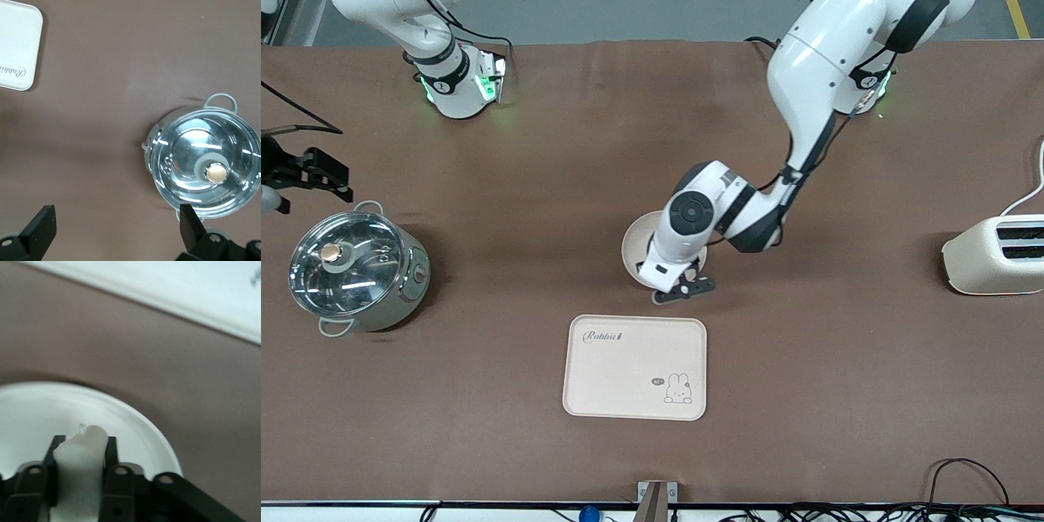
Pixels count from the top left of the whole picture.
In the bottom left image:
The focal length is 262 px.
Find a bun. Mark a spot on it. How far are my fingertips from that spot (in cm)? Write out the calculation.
Where the fingertips would meet: pixel (84, 461), depth ≈ 16.4 cm
Bun: pixel (81, 465), depth ≈ 12.0 cm
Ahead = object depth - fingertip depth = 12.0 - 16.4 = -4.4 cm
Right of the fingertips ≈ 0.2 cm
Down from the fingertips ≈ -1.5 cm
Straight-line distance = sqrt(ahead^2 + right^2 + down^2) = sqrt((-4.4)^2 + 0.2^2 + (-1.5)^2) = 4.7 cm
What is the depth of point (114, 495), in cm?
9.5
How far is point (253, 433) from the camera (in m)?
0.212
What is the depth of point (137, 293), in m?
0.172
